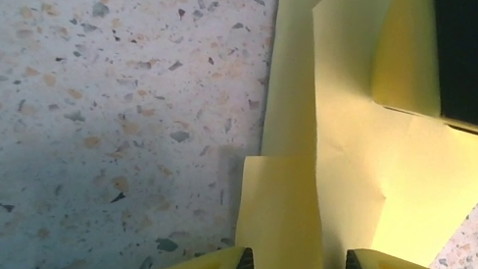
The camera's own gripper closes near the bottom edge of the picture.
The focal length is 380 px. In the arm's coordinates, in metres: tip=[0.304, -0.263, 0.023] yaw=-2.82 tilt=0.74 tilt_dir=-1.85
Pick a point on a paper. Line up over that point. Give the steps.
Paper: at (398, 178)
Going straight down, the gripper lands at: (284, 259)
Gap right in the picture ≈ 0.040 m
Gap up in the picture ≈ 0.021 m
Picture right, in the arm's axes = (cos(yaw), sin(yaw)) = (cos(-2.82), sin(-2.82)) = (-0.949, -0.316)
Picture up, in the arm's axes = (-sin(yaw), cos(yaw)) = (0.316, -0.949)
Move = gap right × picture right + gap up × picture up = 0.040 × (-0.949, -0.316) + 0.021 × (0.316, -0.949) = (-0.031, -0.033) m
Target = tip + move = (0.304, -0.263) + (-0.031, -0.033) = (0.273, -0.296) m
Distance to move = √((-0.031)² + (-0.033)²) = 0.045 m
Already lined up (within 0.02 m)? 0.045 ≥ 0.02, so no
